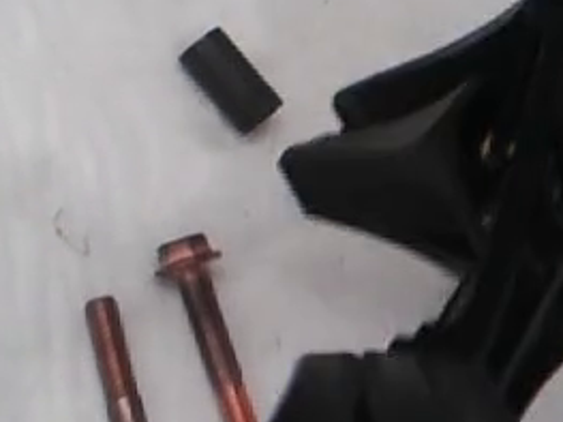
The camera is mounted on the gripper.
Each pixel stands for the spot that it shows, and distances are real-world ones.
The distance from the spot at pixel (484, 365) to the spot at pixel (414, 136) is 5 cm.
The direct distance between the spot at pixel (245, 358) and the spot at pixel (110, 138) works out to 8 cm.
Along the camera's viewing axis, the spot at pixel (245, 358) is 33 cm out.
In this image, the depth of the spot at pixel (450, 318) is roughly 19 cm.
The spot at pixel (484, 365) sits 19 cm from the camera.
